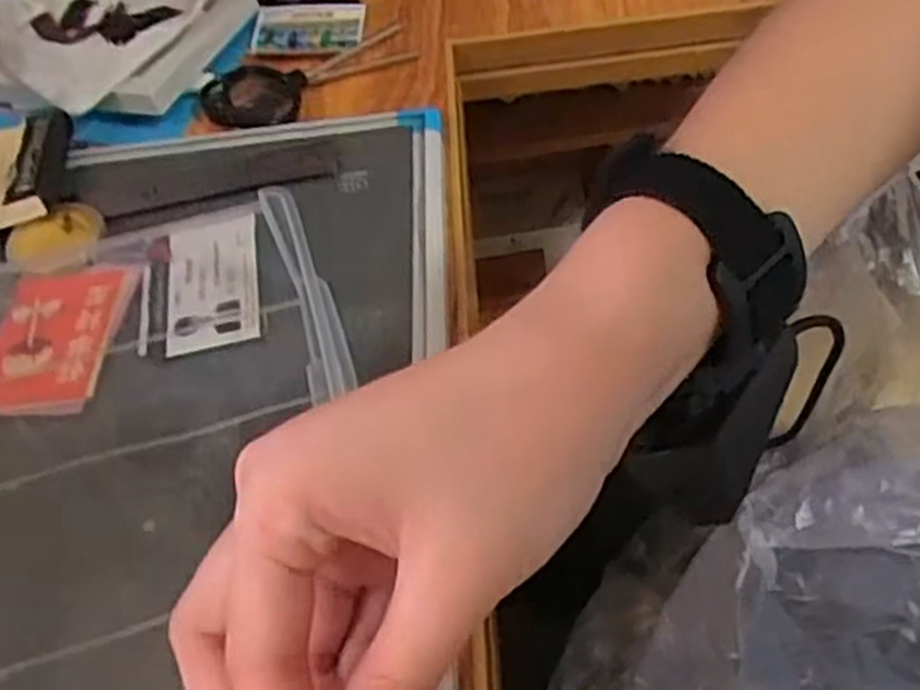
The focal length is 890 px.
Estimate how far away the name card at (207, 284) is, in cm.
43.4
